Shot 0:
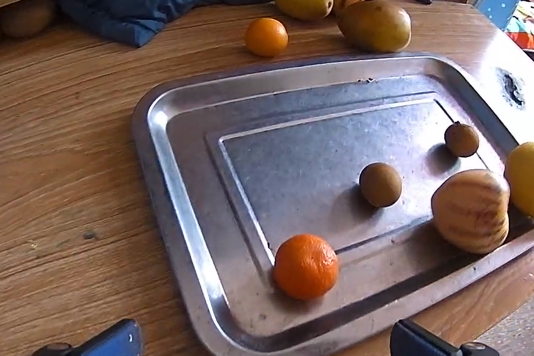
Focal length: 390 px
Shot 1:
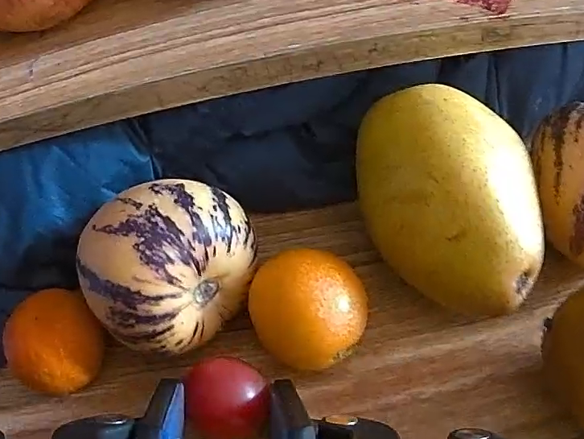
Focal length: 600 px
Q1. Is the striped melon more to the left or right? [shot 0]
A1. right

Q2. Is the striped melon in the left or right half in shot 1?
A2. left

